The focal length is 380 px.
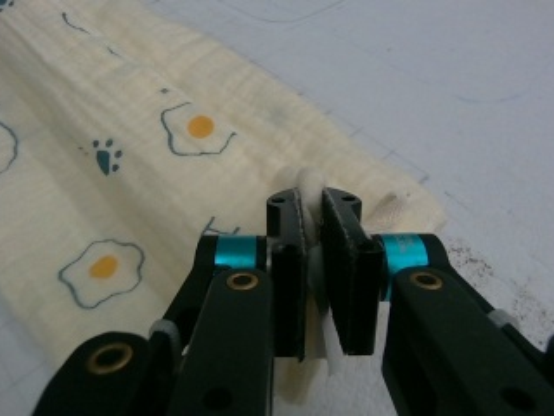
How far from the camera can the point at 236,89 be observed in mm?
182

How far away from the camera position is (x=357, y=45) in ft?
0.75

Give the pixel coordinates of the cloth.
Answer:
(122,174)

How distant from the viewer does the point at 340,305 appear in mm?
81

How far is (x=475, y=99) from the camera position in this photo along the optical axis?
203 millimetres

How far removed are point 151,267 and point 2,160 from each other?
3.67 inches

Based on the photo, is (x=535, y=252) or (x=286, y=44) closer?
(x=535, y=252)

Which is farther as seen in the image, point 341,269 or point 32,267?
point 32,267

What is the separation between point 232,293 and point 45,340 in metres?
0.09

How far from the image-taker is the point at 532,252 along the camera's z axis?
146 millimetres

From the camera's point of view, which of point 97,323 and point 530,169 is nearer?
point 97,323

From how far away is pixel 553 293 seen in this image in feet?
0.45

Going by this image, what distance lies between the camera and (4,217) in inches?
5.73

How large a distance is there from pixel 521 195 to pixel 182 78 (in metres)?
0.17

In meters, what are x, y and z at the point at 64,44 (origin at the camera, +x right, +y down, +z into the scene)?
(-0.098, -0.075, 0.170)

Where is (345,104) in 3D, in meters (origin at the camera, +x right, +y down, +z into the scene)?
(0.035, -0.053, 0.195)

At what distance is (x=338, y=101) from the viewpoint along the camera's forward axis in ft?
0.65
